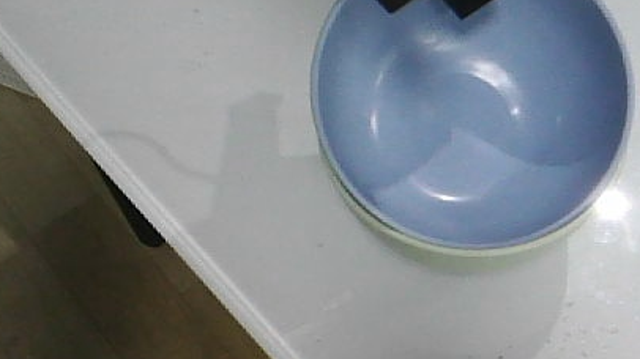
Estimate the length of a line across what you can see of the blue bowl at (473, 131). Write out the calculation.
True span ≈ 13.2 cm
Edges: (328, 159), (618, 44)
Apparent span = √((618 − 328)² + (159 − 44)²) = 312 px
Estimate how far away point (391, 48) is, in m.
0.362
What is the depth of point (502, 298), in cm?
36.8
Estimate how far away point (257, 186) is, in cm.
39.6
